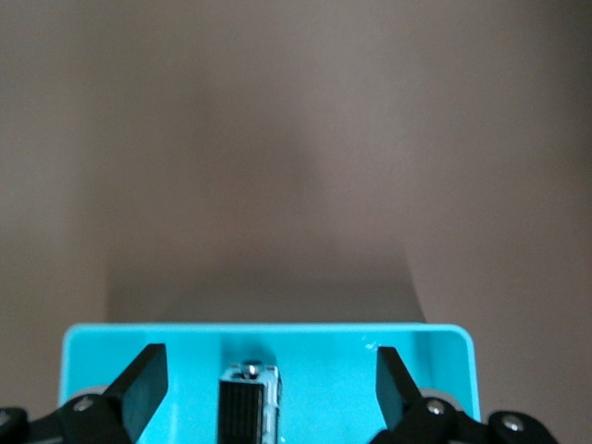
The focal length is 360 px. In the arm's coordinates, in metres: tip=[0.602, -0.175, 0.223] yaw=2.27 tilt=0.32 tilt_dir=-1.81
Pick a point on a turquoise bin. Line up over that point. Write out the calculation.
Turquoise bin: at (326, 361)
Going straight down, the gripper lands at: (326, 307)
Error right in the image ≈ 0.000 m
Error up in the image ≈ -0.055 m
Image right, in the arm's axes = (cos(yaw), sin(yaw)) = (cos(2.27), sin(2.27)) = (-0.644, 0.765)
Image up, in the arm's axes = (-sin(yaw), cos(yaw)) = (-0.765, -0.644)
Move = error right · image right + error up · image up = 0.000 · (-0.644, 0.765) + (-0.055) · (-0.765, -0.644) = (0.042, 0.035) m
Goal = tip + move = (0.602, -0.175) + (0.042, 0.035) = (0.644, -0.140) m
Length of the move = √(0.042² + 0.035²) = 0.055 m
Already lined up (within 0.02 m)? 0.055 ≥ 0.02, so no
